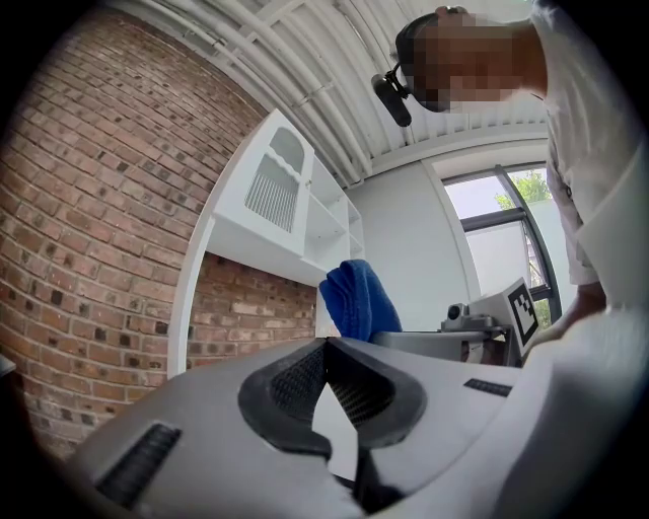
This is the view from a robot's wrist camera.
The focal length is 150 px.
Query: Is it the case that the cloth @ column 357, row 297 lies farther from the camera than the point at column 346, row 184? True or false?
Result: False.
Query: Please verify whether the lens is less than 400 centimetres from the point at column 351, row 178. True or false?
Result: True.
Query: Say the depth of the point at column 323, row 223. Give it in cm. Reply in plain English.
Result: From the lens, the point at column 323, row 223 is about 86.1 centimetres away.
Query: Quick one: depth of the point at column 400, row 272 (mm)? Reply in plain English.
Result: From the lens, the point at column 400, row 272 is about 1238 millimetres away.
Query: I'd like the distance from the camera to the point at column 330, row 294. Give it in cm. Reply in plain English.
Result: The point at column 330, row 294 sits 13.6 centimetres from the camera.
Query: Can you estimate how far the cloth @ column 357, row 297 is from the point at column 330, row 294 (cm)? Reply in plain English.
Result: The Euclidean distance from the point at column 330, row 294 to the cloth @ column 357, row 297 measures 2.8 centimetres.
